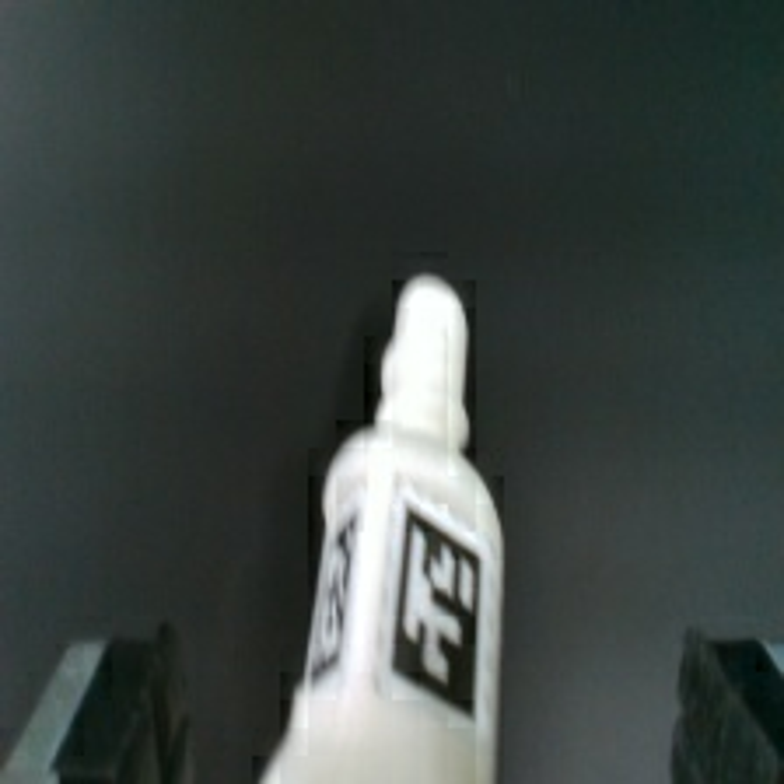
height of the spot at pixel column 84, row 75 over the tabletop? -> 0.0 cm
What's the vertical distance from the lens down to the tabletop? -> 15.8 cm
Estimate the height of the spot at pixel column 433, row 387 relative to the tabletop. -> 3.0 cm
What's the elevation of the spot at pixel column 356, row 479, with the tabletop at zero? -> 3.4 cm
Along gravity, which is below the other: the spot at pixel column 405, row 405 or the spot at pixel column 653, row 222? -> the spot at pixel column 653, row 222
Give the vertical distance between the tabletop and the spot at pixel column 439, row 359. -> 2.8 cm
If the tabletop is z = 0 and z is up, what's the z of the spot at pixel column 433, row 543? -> 4.0 cm
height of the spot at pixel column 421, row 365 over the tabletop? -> 2.9 cm
